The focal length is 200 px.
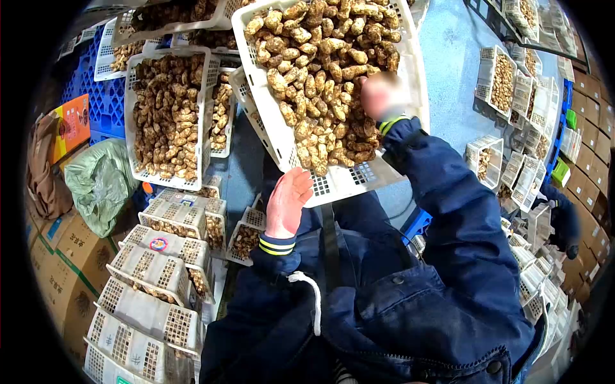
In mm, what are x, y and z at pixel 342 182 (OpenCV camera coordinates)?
(52, -25, 504)

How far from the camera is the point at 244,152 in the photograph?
3.375 ft

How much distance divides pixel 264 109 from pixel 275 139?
0.224 ft

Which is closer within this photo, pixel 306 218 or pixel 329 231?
pixel 329 231

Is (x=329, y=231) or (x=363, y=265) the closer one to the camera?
(x=363, y=265)

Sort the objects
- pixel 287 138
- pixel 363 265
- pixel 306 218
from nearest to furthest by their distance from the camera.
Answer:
pixel 363 265 < pixel 287 138 < pixel 306 218

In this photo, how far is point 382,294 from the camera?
0.206m

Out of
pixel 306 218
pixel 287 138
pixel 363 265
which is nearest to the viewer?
pixel 363 265

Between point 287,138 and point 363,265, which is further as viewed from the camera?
point 287,138

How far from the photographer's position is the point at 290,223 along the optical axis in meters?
0.374

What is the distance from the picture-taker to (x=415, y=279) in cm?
21.2

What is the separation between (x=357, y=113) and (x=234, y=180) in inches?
34.49

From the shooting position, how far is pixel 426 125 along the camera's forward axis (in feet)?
1.286

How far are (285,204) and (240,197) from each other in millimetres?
913

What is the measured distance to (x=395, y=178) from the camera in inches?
18.65

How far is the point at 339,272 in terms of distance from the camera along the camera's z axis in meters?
0.384

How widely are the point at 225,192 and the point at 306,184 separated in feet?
3.012

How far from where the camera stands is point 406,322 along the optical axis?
15.4 centimetres

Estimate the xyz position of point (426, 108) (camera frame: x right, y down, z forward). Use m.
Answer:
(0.238, -0.190, 0.377)

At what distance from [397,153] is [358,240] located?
8.90 inches

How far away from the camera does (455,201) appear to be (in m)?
0.266

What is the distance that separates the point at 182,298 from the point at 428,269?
70.9 cm

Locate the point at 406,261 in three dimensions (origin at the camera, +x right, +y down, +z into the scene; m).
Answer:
(0.186, 0.155, 0.389)
